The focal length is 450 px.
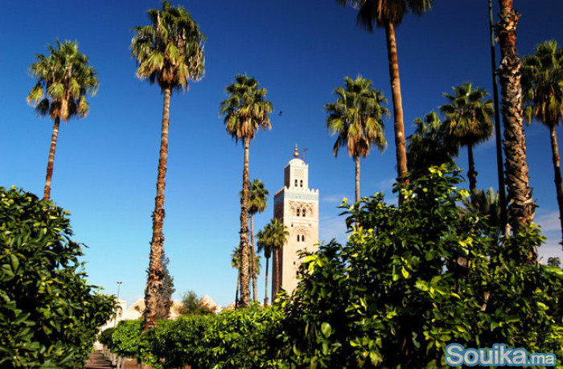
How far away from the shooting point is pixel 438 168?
5.37 metres

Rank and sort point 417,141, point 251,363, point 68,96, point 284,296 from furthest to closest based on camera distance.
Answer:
point 417,141 > point 68,96 > point 251,363 > point 284,296

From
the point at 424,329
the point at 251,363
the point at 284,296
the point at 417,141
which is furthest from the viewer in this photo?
the point at 417,141

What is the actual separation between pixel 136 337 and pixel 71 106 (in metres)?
13.6

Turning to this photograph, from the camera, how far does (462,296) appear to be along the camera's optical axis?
491 cm

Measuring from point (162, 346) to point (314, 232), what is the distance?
201 ft

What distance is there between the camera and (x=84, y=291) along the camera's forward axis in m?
6.32

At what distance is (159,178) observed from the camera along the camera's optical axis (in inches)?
754

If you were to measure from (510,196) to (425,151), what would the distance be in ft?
73.8

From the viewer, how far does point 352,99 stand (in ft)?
93.0

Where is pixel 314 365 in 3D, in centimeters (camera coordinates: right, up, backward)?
(37, -200, -493)

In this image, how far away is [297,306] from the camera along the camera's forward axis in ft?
18.9

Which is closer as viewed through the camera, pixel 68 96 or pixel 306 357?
pixel 306 357

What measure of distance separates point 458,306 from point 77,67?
87.1 feet

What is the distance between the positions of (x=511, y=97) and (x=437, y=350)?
6107 mm

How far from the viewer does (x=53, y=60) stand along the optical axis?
2523cm

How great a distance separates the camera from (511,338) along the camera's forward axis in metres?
4.70

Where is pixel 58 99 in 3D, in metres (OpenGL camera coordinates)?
(-12.50, 4.77, -24.97)

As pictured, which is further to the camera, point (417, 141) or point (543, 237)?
point (417, 141)

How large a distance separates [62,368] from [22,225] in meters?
1.67

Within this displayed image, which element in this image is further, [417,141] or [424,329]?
[417,141]

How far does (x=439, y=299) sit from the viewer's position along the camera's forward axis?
4.54 meters

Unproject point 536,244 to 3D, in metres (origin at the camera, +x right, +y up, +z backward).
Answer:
(2.91, -0.69, -5.09)
